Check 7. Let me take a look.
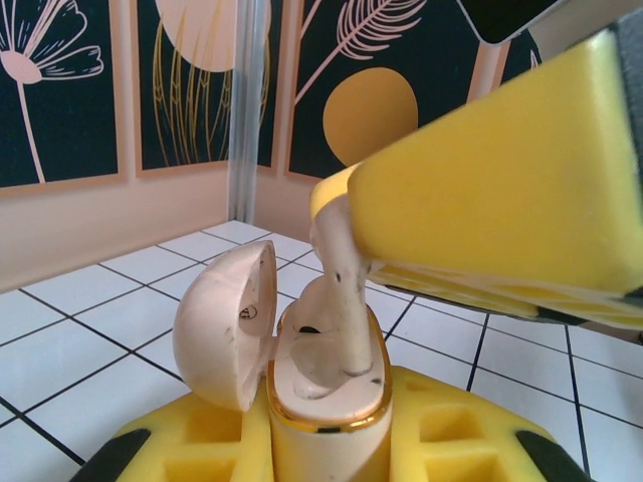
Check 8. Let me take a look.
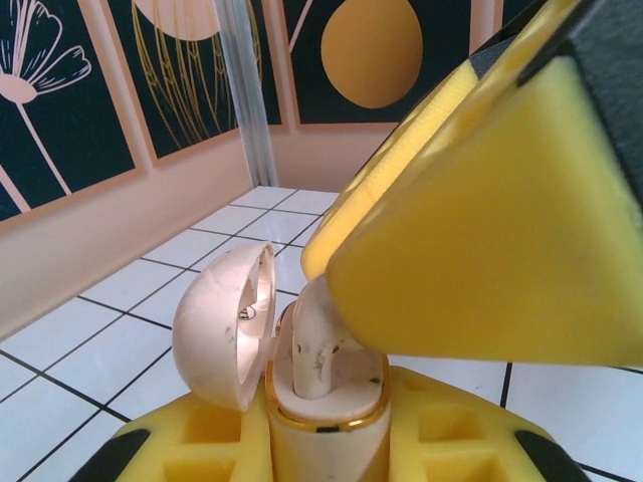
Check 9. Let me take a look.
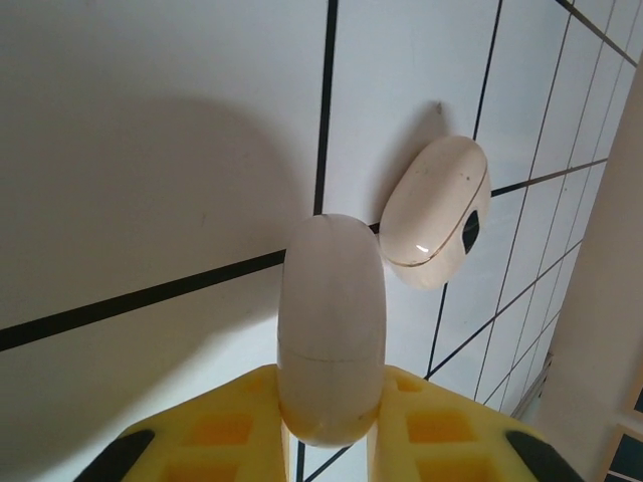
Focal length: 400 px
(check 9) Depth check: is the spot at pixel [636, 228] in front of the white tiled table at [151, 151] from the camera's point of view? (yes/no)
no

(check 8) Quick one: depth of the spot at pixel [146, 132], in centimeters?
61.4

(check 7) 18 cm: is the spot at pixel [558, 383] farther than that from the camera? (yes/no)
yes

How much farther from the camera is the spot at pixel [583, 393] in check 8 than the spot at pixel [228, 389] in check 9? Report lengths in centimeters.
21.9

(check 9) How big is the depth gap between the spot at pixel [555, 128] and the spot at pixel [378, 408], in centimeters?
19.5

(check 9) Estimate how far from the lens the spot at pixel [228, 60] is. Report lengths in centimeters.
8.2

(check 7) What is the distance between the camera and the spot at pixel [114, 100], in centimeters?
56.0

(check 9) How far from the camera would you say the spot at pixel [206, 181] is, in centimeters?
8.6

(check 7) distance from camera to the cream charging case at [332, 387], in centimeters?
6.7

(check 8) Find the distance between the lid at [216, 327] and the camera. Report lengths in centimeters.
7.0

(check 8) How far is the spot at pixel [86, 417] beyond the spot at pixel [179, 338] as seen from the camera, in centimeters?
26.0

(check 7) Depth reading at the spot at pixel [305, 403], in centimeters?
6.3

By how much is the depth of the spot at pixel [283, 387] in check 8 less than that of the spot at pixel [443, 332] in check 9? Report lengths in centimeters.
15.1

